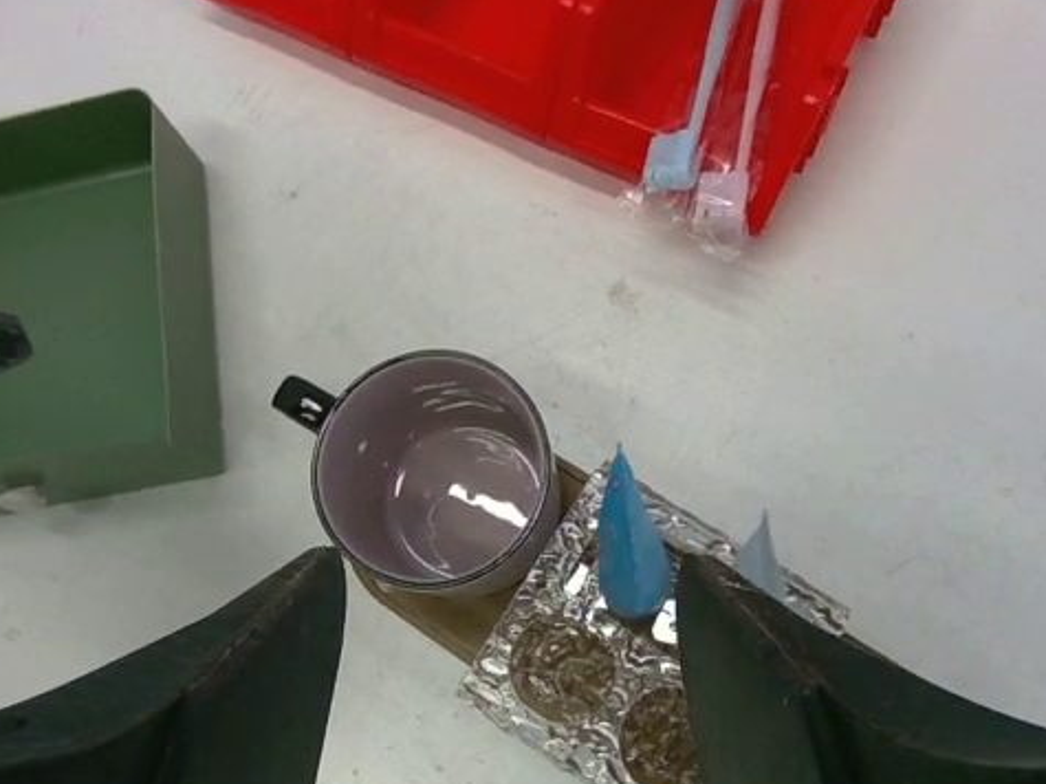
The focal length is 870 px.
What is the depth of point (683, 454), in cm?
41.9
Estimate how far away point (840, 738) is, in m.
0.08
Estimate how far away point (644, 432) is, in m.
0.42
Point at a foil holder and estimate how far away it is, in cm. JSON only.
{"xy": [575, 679], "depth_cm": 29.9}
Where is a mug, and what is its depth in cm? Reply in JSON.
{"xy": [437, 496], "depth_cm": 39.9}
